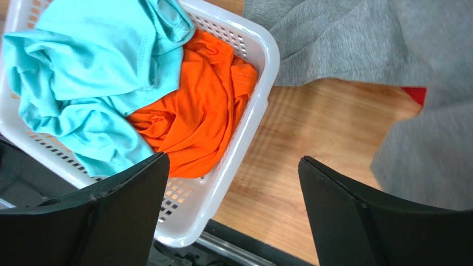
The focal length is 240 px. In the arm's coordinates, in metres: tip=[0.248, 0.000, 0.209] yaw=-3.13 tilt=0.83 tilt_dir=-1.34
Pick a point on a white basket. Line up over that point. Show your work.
White basket: pixel (194, 195)
Spot straight below the gripper: (267, 133)
Gap right in the picture: about -0.105 m
Gap up in the picture: about -0.092 m
Picture right, in the arm's axes = (cos(yaw), sin(yaw)) = (cos(-3.13), sin(-3.13)) = (-1.000, -0.012)
Picture up, in the arm's axes = (-sin(yaw), cos(yaw)) = (0.012, -1.000)
Move = gap right * picture right + gap up * picture up = -0.105 * (-1.000, -0.012) + (-0.092) * (0.012, -1.000) = (0.104, 0.093) m
Target = tip + move = (0.248, 0.000) + (0.104, 0.093) = (0.352, 0.093) m
Distance to move = sqrt(0.104^2 + 0.093^2) = 0.140 m
Lined up already (within 0.02 m)? 0.140 >= 0.02, so no
